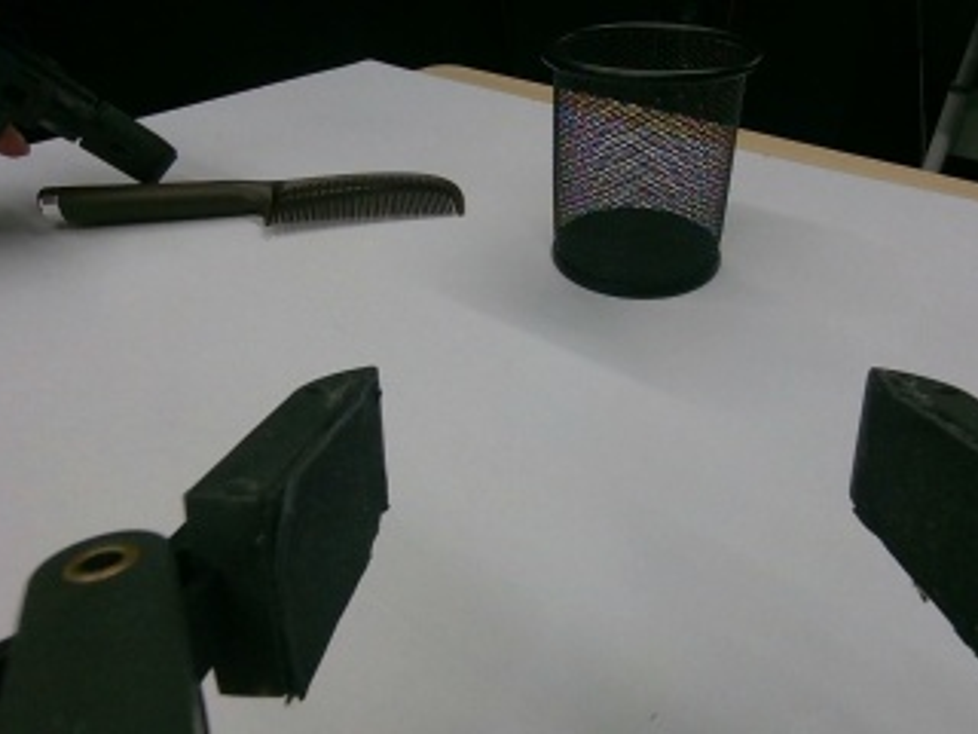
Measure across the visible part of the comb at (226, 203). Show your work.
Real size ≈ 22.0 cm
Edge pixels: (44, 212), (459, 193)
Size in the image = √((459 - 44)² + (212 - 193)²) = 415 px
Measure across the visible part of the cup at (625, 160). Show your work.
Real size ≈ 7.5 cm
Edge pixels: (554, 160), (731, 160)
Size in the image = 731 - 554 = 177 px
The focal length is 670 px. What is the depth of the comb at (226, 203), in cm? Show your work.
Distance = focal length · real size / size in the image = 670 · 22.0 / 415 = 35.5 cm
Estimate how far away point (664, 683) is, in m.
0.165
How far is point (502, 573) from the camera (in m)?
0.190
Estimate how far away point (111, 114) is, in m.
0.340
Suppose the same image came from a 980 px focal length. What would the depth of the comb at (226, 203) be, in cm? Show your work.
Distance = focal length · real size / size in the image = 980 · 22.0 / 415 = 52.0 cm
